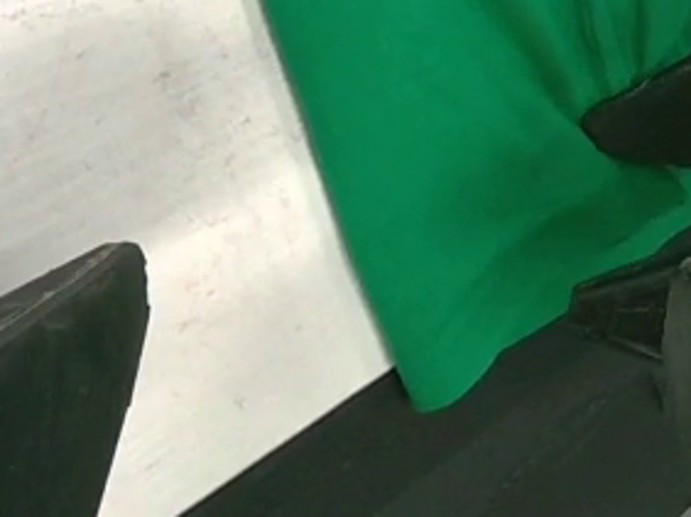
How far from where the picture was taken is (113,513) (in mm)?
252

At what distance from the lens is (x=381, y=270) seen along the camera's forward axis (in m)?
0.282

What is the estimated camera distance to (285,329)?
270 mm

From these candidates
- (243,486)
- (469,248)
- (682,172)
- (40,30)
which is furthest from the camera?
(682,172)

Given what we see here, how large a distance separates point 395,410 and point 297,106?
3.83 inches

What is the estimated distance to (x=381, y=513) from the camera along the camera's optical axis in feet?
0.977

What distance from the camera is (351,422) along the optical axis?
0.942 feet

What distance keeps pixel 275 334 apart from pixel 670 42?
176 mm

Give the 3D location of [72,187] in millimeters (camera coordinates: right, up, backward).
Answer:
(-63, 17, -231)

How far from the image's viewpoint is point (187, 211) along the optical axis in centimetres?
24.8

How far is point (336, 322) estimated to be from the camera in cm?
27.9

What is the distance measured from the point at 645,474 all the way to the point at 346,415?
0.142 metres

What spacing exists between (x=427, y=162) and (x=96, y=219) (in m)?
0.098

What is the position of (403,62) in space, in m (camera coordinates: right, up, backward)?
(0.017, 0.056, -0.272)

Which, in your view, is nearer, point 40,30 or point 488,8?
point 40,30

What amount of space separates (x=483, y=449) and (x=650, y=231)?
0.332 feet

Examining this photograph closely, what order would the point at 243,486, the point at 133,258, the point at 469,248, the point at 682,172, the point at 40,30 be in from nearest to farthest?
the point at 133,258 → the point at 40,30 → the point at 243,486 → the point at 469,248 → the point at 682,172

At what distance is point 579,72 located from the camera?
1.011 feet

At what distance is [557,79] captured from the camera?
30.2cm

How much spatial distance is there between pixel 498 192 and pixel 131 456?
0.132 meters

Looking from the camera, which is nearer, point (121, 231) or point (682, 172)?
point (121, 231)

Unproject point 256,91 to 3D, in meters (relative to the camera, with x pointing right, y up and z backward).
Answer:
(-0.023, 0.044, -0.252)
